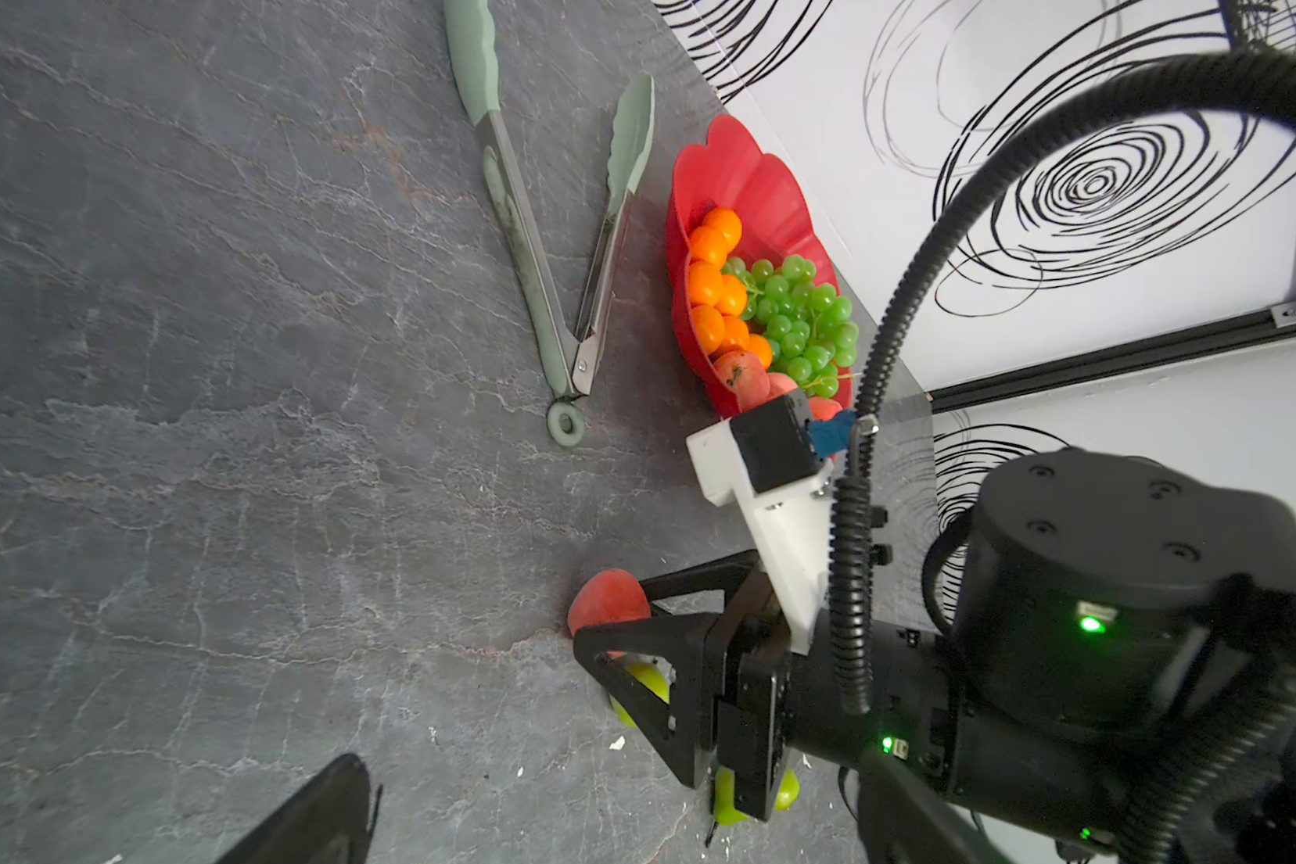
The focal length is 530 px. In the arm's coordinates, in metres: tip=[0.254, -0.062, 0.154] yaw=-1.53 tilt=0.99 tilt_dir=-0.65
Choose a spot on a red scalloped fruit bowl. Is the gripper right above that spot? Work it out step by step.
Red scalloped fruit bowl: at (727, 173)
Where the gripper would land: (331, 691)
Offset right in the image ≈ 0.234 m
Offset up in the image ≈ 0.335 m
Image right, in the arm's axes = (cos(yaw), sin(yaw)) = (cos(-1.53), sin(-1.53)) = (0.041, -0.999)
Image up, in the arm's axes = (-sin(yaw), cos(yaw)) = (0.999, 0.041)
Move = offset right × image right + offset up × image up = 0.234 × (0.041, -0.999) + 0.335 × (0.999, 0.041) = (0.344, -0.220) m
New position = tip + move = (0.254, -0.062) + (0.344, -0.220) = (0.598, -0.282) m
Length of the move = √(0.344² + (-0.220)²) = 0.408 m
Lined up (within 0.02 m)? 0.408 ≥ 0.02, so no
